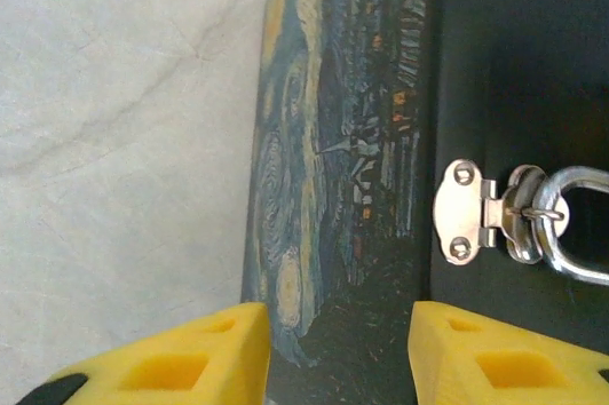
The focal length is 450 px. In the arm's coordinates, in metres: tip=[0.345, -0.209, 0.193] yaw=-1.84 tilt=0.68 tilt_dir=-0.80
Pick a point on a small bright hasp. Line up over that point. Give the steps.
Small bright hasp: at (464, 212)
Spot straight below the gripper: (220, 253)
Gap right in the image: about 0.029 m
Gap up in the image: about 0.023 m
Image right, in the arm's axes = (cos(yaw), sin(yaw)) = (cos(-1.84), sin(-1.84)) = (-0.266, -0.964)
Image up, in the arm's axes = (-sin(yaw), cos(yaw)) = (0.964, -0.266)
Move = gap right * image right + gap up * image up = 0.029 * (-0.266, -0.964) + 0.023 * (0.964, -0.266) = (0.014, -0.034) m
Target = tip + move = (0.345, -0.209) + (0.014, -0.034) = (0.359, -0.243) m
Length of the move = sqrt(0.014^2 + (-0.034)^2) = 0.037 m
Lined up before moving (within 0.02 m)? 0.037 >= 0.02, so no
